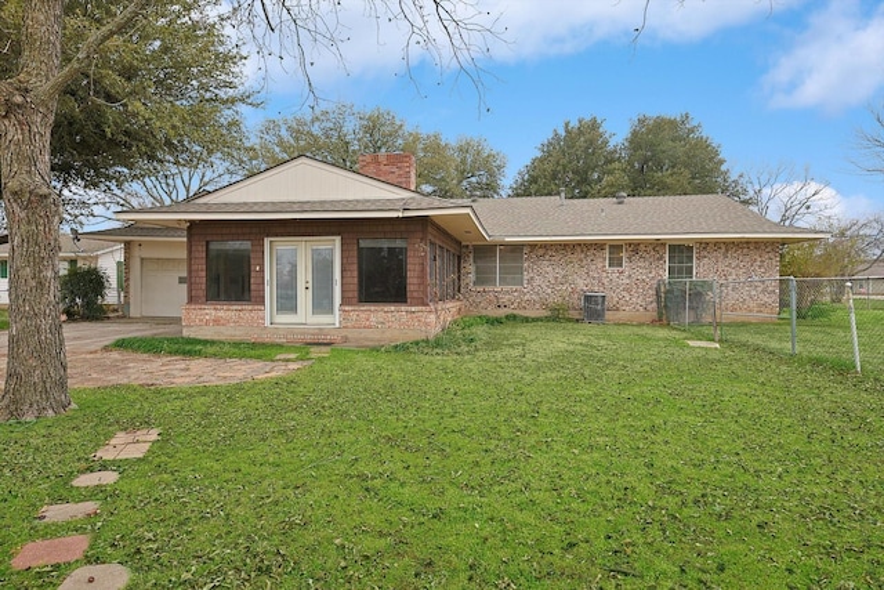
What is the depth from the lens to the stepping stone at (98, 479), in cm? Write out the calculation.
Opposite edges: (71, 482), (119, 476)
True size across the view ≈ 30.5 cm
Apparent size = sqrt((119 - 71)^2 + (482 - 476)^2) = 48 px
Focal length ≈ 510 px
Distance from the camera = focal length * true size / apparent size = 510 * 30.5 / 48 = 324.1 cm
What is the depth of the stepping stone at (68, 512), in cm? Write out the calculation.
Opposite edges: (37, 515), (98, 509)
True size across the view ≈ 32.4 cm
Apparent size = sqrt((98 - 37)^2 + (515 - 509)^2) = 61 px
Distance from the camera = focal length * true size / apparent size = 510 * 32.4 / 61 = 270.9 cm
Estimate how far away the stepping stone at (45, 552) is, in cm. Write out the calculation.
Opposite edges: (12, 559), (88, 547)
True size across the view ≈ 34.8 cm
Apparent size = sqrt((88 - 12)^2 + (559 - 547)^2) = 77 px
Distance from the camera = focal length * true size / apparent size = 510 * 34.8 / 77 = 230.5 cm
